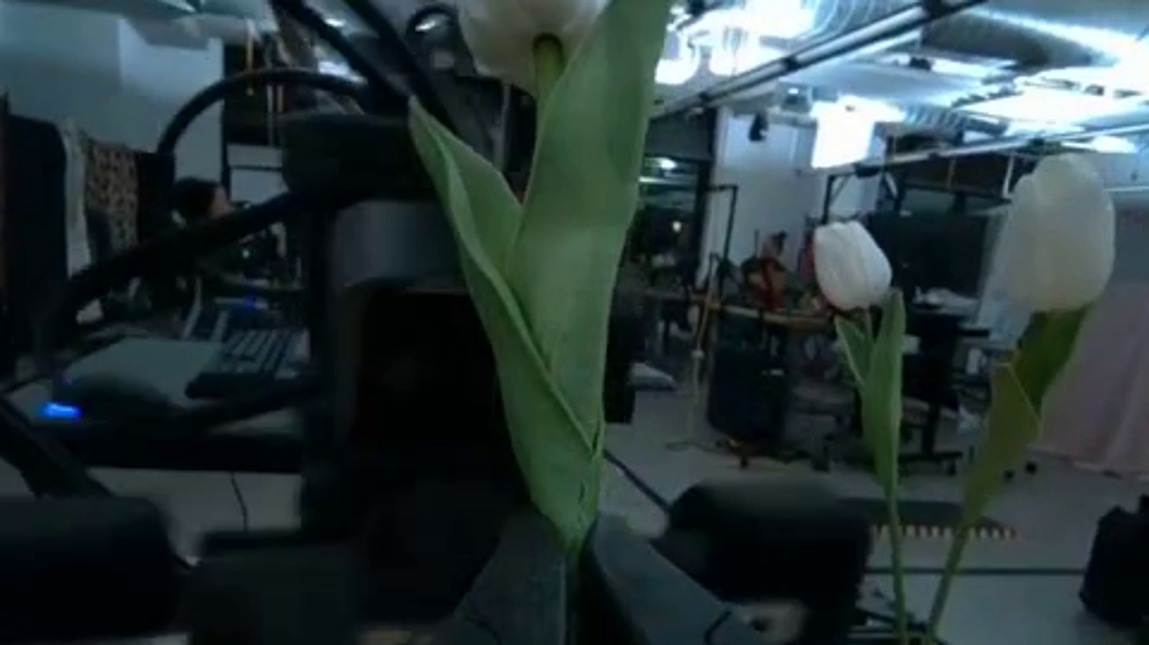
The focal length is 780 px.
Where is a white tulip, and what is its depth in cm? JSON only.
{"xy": [1052, 266], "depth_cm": 23.5}
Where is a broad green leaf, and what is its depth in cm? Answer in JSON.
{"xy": [887, 352], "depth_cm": 39.0}
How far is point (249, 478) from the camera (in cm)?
88.7
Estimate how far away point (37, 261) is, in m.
4.39
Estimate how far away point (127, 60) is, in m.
4.82
